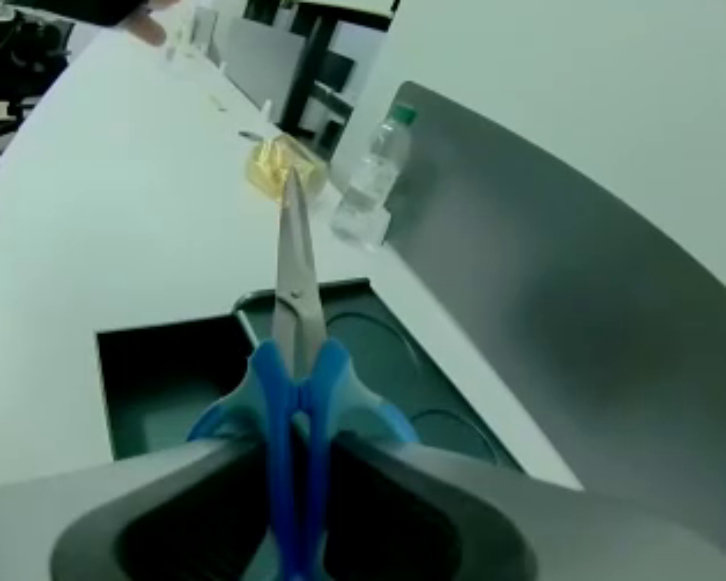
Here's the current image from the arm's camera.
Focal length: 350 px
Q1. Compare the depth of the point at x=61, y=283 and the point at x=193, y=225. Which is farther?
A1. point at x=193, y=225

Q2. Is the point at x=558, y=290 in excess of 0.7 m from the lens?
A2. no

Q3. Could you check which is nearer to the camera, the point at x=315, y=177 or the point at x=77, y=295?
A3. point at x=77, y=295

Q4. the point at x=304, y=278 vs the point at x=271, y=54, which is further away
A4. point at x=271, y=54

Q5. What is the direct line distance between the point at x=558, y=290 and the point at x=271, y=54? Report lengths in m. No need to be exact. Just the number.
A5. 0.98

